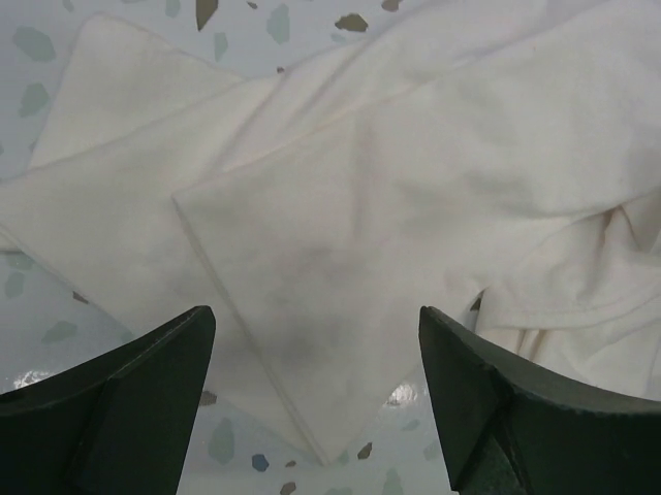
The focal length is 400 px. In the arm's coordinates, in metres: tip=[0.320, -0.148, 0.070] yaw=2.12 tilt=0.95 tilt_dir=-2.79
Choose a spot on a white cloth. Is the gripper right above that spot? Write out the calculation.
White cloth: pixel (423, 157)
Spot straight below the gripper: (288, 307)
Offset right in the image: about 0.065 m
Offset up in the image: about 0.077 m
Image right, in the arm's axes = (cos(yaw), sin(yaw)) = (cos(2.12), sin(2.12)) = (-0.522, 0.853)
Image up, in the arm's axes = (-sin(yaw), cos(yaw)) = (-0.853, -0.522)
Move = offset right * image right + offset up * image up = 0.065 * (-0.522, 0.853) + 0.077 * (-0.853, -0.522) = (-0.100, 0.015) m
New position = tip + move = (0.320, -0.148) + (-0.100, 0.015) = (0.220, -0.133) m
Length of the move = sqrt((-0.100)^2 + 0.015^2) = 0.101 m
Lined up (within 0.02 m)? 0.101 >= 0.02, so no
